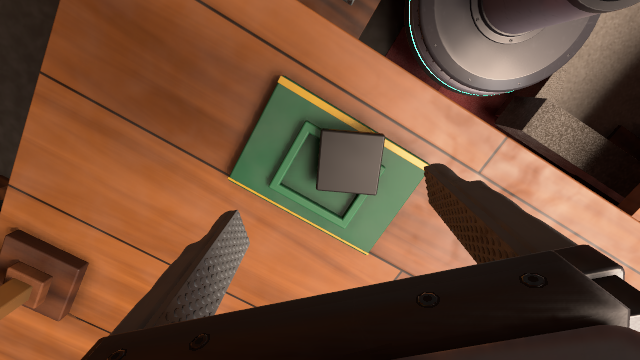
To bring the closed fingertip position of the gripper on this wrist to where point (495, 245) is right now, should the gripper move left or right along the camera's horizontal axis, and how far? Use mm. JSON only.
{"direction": "right", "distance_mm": 49}

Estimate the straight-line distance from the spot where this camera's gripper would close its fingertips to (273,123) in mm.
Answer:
112

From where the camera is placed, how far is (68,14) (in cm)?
25.5

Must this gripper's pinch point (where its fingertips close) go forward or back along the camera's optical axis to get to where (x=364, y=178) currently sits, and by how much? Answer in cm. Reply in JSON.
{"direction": "forward", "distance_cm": 7.3}

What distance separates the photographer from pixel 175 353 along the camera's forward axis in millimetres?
68

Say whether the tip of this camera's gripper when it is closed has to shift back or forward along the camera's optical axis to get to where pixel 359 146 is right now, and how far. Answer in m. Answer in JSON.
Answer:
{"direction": "forward", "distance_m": 0.065}

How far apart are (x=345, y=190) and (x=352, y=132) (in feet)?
0.160

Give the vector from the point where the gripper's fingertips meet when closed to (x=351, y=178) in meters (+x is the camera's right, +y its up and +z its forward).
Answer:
(0.019, 0.017, 0.073)

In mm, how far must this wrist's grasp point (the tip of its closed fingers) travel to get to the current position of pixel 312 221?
109

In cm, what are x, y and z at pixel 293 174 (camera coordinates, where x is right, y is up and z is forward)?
(-2.4, 0.5, 27.7)

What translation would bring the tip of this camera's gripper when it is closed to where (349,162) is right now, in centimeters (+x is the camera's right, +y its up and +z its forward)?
(1.7, 3.0, 6.9)

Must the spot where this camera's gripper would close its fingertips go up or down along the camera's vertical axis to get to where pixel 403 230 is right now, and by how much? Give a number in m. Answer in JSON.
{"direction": "down", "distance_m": 0.033}

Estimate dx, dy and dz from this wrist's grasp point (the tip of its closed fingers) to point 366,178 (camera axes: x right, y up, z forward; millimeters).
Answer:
(31, 17, 73)

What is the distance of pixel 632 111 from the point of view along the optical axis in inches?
33.96

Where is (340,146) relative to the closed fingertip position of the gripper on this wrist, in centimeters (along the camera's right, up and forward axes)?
(0.9, 4.3, 6.5)

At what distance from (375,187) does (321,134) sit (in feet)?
0.207

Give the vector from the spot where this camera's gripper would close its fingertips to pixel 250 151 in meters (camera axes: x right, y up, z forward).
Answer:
(-0.068, 0.041, 0.087)

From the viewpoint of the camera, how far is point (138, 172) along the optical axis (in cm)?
29.4

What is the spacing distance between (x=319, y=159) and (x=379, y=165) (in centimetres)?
4.9

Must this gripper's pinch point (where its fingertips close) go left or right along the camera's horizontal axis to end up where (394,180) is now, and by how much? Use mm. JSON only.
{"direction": "right", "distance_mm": 59}
